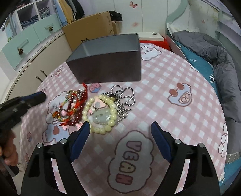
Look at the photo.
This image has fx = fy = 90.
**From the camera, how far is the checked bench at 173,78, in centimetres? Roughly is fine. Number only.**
17

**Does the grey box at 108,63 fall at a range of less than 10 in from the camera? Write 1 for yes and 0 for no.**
1

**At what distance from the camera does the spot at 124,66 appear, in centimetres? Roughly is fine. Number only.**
15

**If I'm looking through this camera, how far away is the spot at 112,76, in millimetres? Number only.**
176

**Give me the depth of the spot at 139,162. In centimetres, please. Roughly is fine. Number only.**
10

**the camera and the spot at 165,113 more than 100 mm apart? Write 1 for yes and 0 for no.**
1

